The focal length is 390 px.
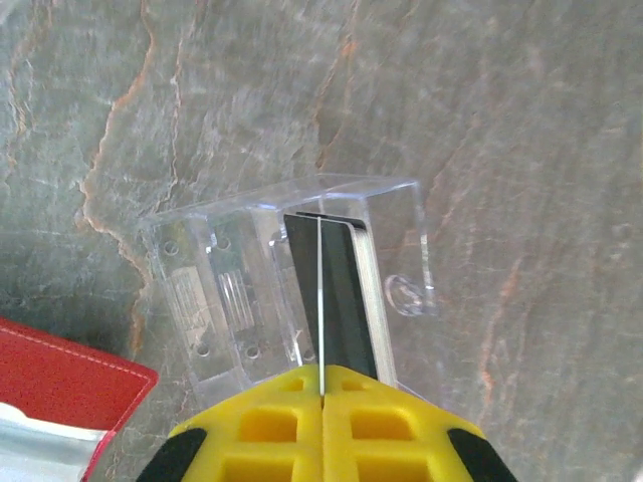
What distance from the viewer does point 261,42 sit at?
20.7 centimetres

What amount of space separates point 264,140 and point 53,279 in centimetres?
12.7

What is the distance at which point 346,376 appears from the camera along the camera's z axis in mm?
84

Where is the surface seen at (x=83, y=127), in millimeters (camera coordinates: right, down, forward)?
(-114, -52, 184)

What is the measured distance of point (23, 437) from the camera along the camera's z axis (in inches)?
7.41

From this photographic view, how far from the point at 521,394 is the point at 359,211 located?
0.23 meters

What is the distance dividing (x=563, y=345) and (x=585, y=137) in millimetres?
177

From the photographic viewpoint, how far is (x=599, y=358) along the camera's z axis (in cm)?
36.1

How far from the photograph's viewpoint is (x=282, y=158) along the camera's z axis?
0.22 m

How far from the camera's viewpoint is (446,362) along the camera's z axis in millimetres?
293

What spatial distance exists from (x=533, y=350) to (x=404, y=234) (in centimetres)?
17.0

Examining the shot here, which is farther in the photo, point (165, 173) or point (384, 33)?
point (384, 33)

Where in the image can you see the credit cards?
(340, 286)

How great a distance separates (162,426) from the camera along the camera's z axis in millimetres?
223

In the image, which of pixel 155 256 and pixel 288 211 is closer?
pixel 155 256

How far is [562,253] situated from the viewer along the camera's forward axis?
0.32m

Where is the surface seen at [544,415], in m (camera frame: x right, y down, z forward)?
(0.194, 0.158, 0.346)

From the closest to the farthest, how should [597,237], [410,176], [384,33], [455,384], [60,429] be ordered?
[60,429]
[384,33]
[410,176]
[455,384]
[597,237]

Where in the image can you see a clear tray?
[201,291]
